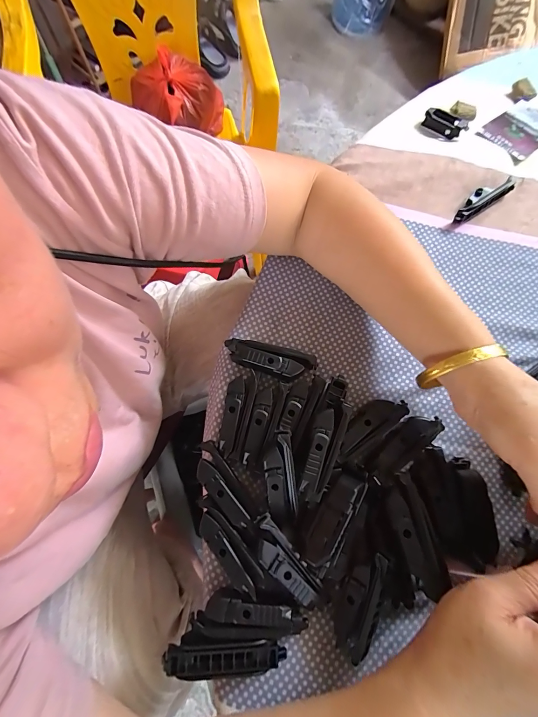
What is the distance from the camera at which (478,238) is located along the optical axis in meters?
0.332

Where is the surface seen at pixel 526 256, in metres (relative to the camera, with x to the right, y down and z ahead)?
(0.263, -0.104, 0.326)

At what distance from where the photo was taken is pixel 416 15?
5.555 feet

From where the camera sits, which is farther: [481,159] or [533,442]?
[481,159]

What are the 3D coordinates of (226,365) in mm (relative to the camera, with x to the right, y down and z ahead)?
(-38, 6, 290)

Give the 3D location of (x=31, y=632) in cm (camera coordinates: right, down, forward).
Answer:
(-14.7, 17.0, 19.8)

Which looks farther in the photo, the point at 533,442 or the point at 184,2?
the point at 184,2

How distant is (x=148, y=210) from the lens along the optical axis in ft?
0.675

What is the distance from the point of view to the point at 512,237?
13.10 inches

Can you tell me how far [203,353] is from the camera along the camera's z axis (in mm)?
378

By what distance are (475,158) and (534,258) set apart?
0.128 meters

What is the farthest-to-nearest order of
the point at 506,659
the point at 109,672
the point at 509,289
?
the point at 509,289 → the point at 109,672 → the point at 506,659

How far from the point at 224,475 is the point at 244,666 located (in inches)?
4.79

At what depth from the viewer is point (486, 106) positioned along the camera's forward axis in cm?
37.5

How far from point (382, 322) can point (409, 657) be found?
0.712 feet

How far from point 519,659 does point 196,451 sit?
776 mm

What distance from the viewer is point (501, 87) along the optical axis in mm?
384

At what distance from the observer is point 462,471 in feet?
0.834

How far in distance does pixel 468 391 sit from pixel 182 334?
0.299m

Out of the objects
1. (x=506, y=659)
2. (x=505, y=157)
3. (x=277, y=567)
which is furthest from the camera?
(x=505, y=157)

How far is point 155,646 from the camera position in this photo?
0.292 metres

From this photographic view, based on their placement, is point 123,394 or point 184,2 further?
point 184,2

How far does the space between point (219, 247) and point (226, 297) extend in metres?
0.104
